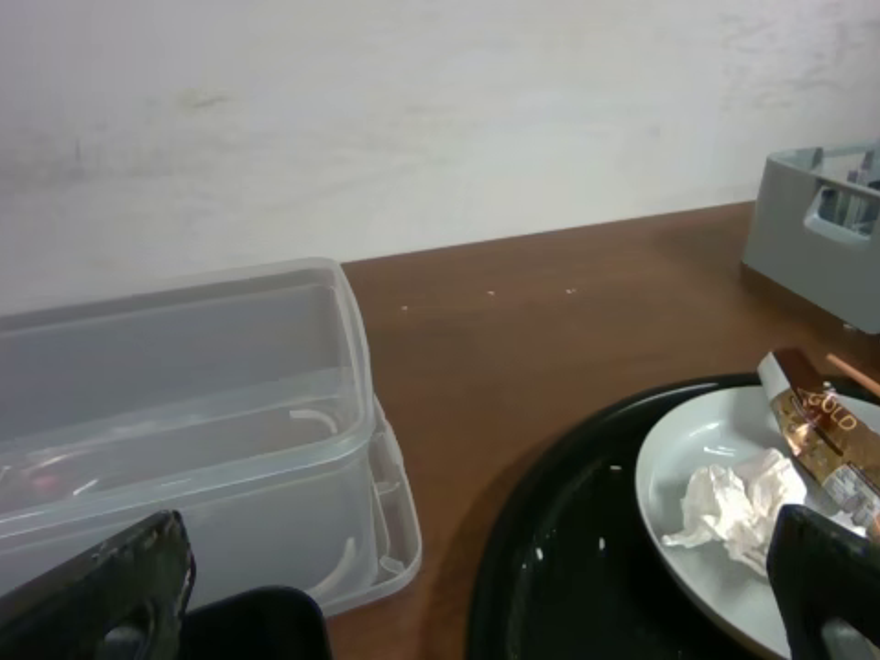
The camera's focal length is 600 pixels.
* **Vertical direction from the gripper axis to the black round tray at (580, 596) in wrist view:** Down
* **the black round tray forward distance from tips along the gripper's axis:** 4.7 inches
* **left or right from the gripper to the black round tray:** Right
